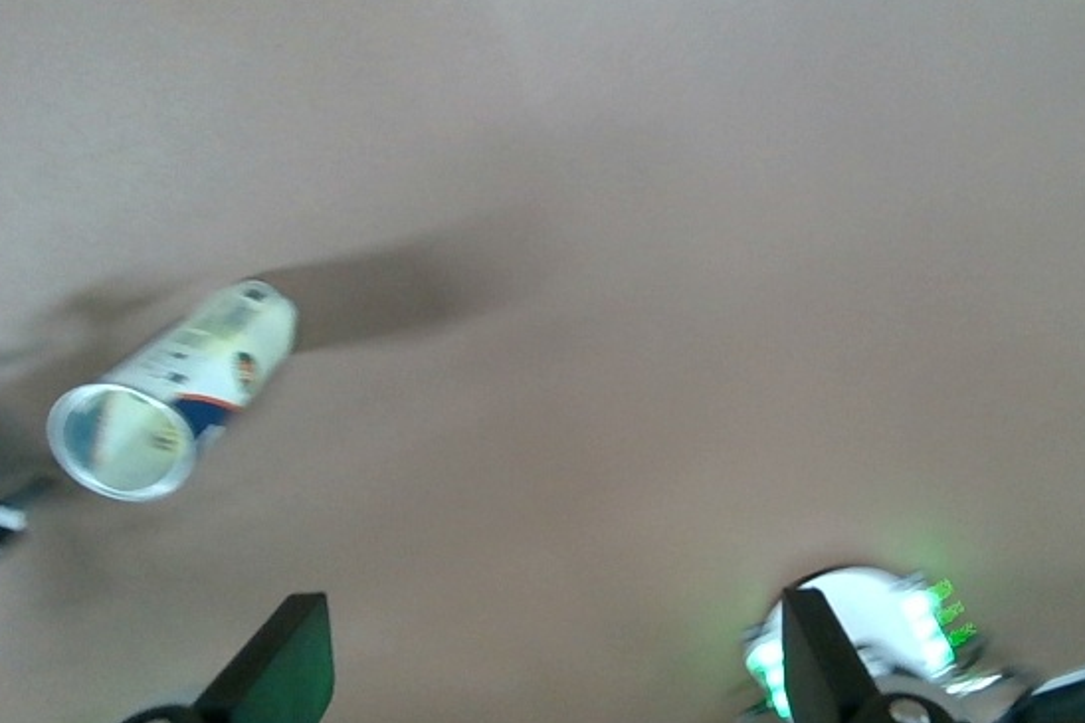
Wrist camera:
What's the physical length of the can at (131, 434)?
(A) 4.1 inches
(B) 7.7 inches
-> B
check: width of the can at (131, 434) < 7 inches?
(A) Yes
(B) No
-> A
